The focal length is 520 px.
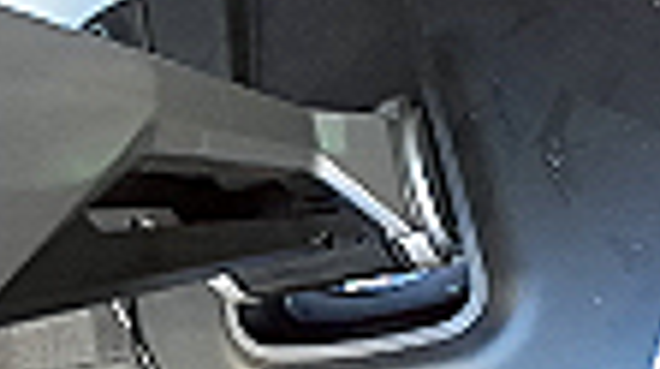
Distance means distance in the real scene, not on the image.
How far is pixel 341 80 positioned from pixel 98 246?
0.37 meters

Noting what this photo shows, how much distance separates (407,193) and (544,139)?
0.13m

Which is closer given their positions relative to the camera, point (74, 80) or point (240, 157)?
point (74, 80)

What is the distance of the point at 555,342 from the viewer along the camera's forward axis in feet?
1.18

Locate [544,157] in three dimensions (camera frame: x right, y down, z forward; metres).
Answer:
(0.158, -0.020, 0.377)

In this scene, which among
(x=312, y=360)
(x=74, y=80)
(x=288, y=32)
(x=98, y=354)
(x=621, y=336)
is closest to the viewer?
(x=74, y=80)

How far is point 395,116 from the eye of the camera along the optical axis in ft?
1.13

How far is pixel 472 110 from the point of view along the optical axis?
403mm

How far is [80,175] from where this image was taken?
129 millimetres

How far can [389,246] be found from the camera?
338 mm

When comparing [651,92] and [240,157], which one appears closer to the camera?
[240,157]

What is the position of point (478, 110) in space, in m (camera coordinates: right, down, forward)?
(0.117, -0.059, 0.401)

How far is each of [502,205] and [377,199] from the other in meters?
0.14

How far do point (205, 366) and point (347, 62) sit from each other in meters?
0.30

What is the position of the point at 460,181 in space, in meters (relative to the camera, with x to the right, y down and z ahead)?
(0.094, -0.002, 0.370)

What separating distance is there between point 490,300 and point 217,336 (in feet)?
0.79

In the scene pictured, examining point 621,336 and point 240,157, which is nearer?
point 240,157

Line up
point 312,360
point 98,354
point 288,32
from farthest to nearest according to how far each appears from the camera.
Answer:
point 98,354
point 288,32
point 312,360

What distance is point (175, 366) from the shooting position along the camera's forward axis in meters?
0.49

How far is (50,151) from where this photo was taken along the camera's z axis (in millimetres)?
120

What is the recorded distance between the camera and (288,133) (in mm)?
240

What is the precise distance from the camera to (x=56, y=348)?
3.299 feet
